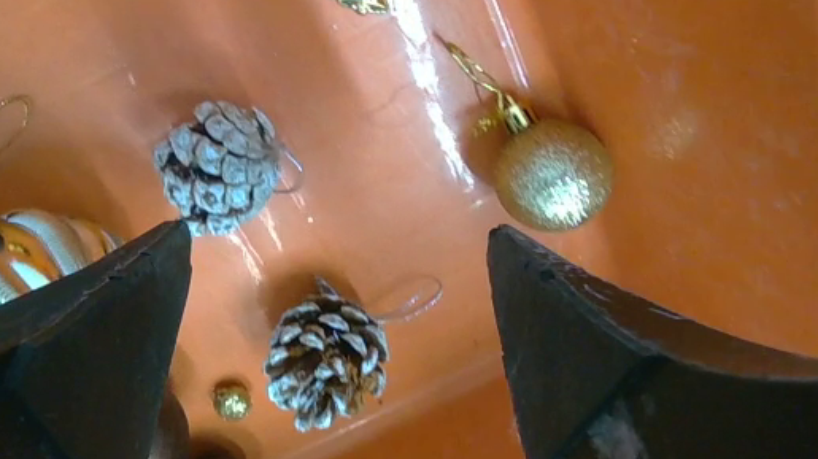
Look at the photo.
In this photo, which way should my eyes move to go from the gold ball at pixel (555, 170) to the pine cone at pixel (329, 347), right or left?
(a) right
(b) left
b

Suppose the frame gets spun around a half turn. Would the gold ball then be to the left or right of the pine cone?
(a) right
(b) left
b

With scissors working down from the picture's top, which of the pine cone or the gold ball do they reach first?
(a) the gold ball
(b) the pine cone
a

